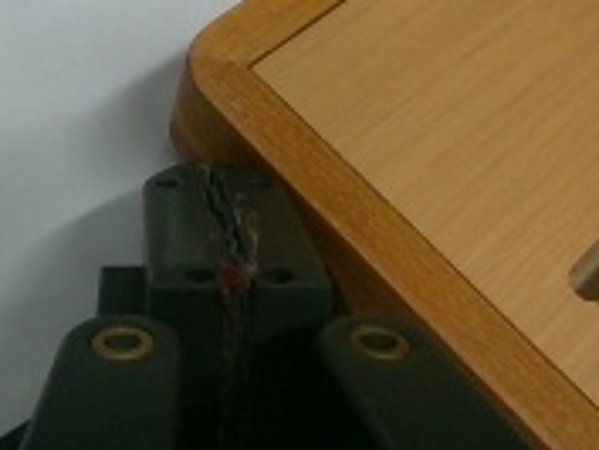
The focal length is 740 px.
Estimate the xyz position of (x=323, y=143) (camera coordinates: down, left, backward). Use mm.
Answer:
(-14, -3, -130)

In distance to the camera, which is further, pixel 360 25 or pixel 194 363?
pixel 360 25

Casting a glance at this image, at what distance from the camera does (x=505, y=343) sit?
0.407ft

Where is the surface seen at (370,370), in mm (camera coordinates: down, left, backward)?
(14, -6, -73)

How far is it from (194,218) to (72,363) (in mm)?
30

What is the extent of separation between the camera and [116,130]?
0.439 feet

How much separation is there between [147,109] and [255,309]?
69 mm

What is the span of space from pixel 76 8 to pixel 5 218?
0.155 feet

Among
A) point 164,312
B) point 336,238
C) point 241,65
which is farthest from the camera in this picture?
point 241,65

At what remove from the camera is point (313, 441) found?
7.9 centimetres

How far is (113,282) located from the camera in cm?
9.0

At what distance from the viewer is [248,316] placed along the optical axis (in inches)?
3.19

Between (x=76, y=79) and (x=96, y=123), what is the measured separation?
10mm

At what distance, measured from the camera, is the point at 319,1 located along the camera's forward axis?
0.484ft

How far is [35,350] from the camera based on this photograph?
0.114 m

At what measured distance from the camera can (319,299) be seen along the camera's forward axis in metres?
0.082

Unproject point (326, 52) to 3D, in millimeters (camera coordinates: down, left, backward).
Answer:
(-34, -5, -146)

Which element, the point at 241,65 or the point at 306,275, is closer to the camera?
the point at 306,275

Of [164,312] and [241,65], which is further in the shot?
[241,65]

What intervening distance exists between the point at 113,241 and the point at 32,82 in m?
0.035

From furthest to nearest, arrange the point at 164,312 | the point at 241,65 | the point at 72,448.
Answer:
1. the point at 241,65
2. the point at 164,312
3. the point at 72,448

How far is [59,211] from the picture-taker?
0.124 meters

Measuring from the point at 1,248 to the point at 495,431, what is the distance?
0.085m
